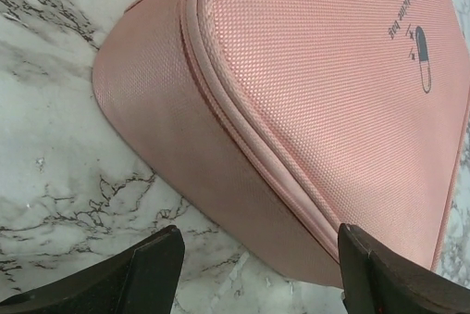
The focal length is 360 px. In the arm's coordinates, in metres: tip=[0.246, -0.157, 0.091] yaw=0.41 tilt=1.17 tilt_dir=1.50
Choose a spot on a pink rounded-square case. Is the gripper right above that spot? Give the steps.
Pink rounded-square case: at (295, 94)
Going straight down, the gripper lands at: (158, 228)
Error right in the image ≈ 0.003 m
Error up in the image ≈ 0.053 m
Image right, in the arm's axes = (cos(yaw), sin(yaw)) = (cos(0.41), sin(0.41)) = (0.917, 0.399)
Image up, in the arm's axes = (-sin(yaw), cos(yaw)) = (-0.399, 0.917)
Move = error right · image right + error up · image up = 0.003 · (0.917, 0.399) + 0.053 · (-0.399, 0.917) = (-0.018, 0.050) m
Target = tip + move = (0.246, -0.157) + (-0.018, 0.050) = (0.228, -0.107) m
Distance to move = √((-0.018)² + 0.050²) = 0.053 m
Lined up (within 0.02 m)? 0.053 ≥ 0.02, so no
